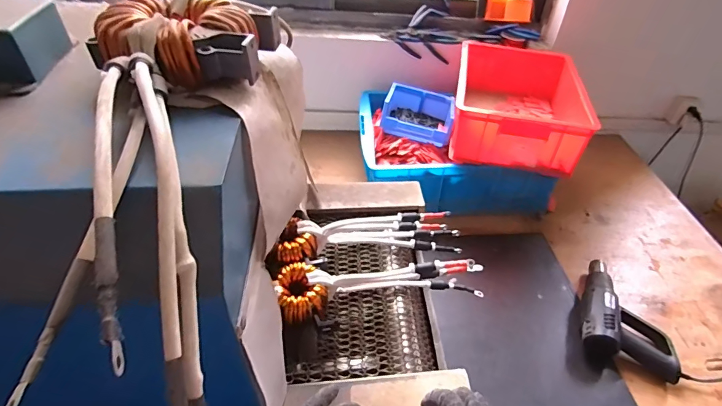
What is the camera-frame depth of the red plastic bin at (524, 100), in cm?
102.0
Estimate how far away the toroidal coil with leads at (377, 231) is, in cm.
64.3
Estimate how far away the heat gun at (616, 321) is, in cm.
82.1
